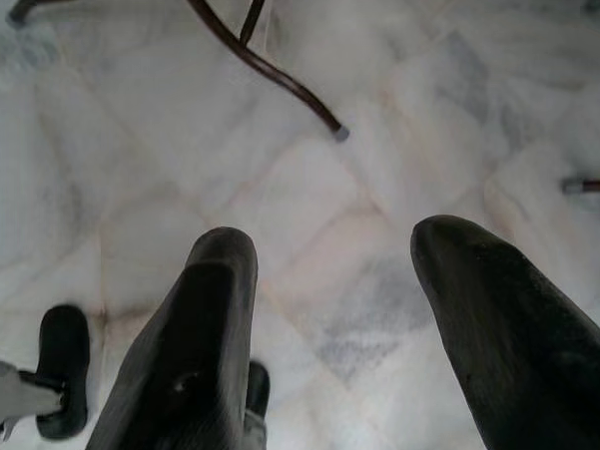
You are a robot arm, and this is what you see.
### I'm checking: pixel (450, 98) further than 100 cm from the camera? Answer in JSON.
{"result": false}

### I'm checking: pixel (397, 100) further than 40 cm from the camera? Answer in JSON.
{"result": true}

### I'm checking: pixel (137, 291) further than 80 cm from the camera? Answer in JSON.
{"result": false}

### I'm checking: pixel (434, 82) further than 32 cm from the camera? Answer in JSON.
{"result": true}

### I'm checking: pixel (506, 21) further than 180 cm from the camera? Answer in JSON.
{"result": false}

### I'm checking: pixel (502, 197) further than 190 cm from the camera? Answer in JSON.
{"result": false}

